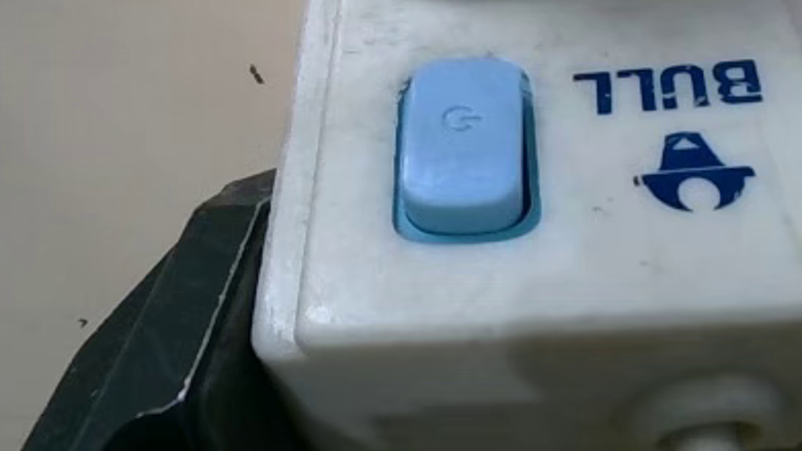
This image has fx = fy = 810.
Rotate this picture by 180°. Which side is the switch on relative to the long white power strip, left or right? Answer in JSON.

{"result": "right"}

Which piece, right or left, would the long white power strip land in if the picture were sliced top to bottom at a point between the long white power strip and the switch? Answer in JSON.

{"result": "right"}

Zoomed in at the top of this image and scrolling down, which of the switch or the long white power strip comes into view first? Answer in JSON.

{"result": "the switch"}

